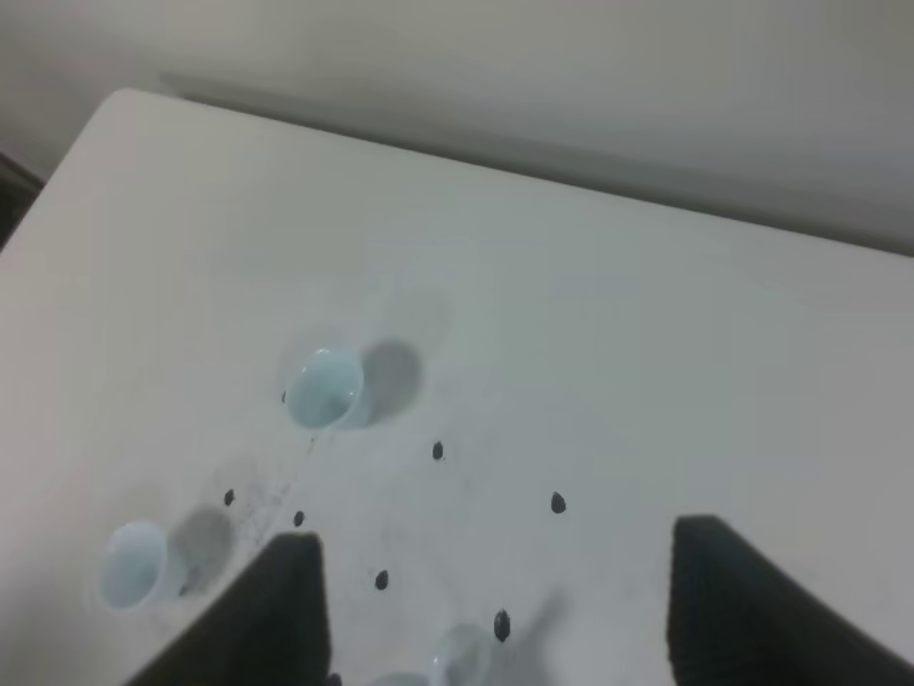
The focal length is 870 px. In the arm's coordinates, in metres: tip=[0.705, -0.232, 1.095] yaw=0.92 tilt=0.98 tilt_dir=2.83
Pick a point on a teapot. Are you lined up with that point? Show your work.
Teapot: at (454, 659)
Going straight down, the gripper lands: below the picture
Error right in the picture ≈ -0.160 m
Error up in the picture ≈ 0.049 m
Picture right, in the arm's axes = (cos(yaw), sin(yaw)) = (cos(0.92), sin(0.92)) = (0.606, 0.796)
Picture up, in the arm's axes = (-sin(yaw), cos(yaw)) = (-0.796, 0.606)
Move = error right × picture right + error up × picture up = -0.160 × (0.606, 0.796) + 0.049 × (-0.796, 0.606) = (-0.136, -0.098) m
New position = tip + move = (0.705, -0.232) + (-0.136, -0.098) = (0.569, -0.330) m
Length of the move = √((-0.136)² + (-0.098)²) = 0.168 m
Lined up (within 0.02 m)? 0.168 ≥ 0.02, so no
